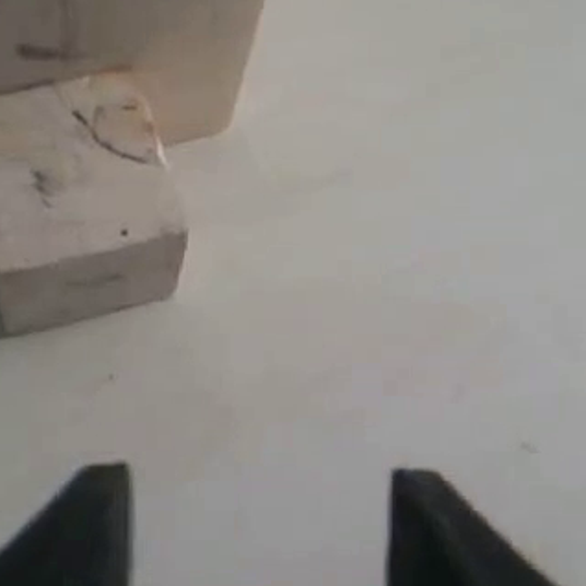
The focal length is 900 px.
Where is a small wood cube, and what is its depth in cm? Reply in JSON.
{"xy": [72, 199], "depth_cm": 17.7}
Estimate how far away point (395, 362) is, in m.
0.218
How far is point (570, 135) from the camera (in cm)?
24.9
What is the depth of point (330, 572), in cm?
19.9
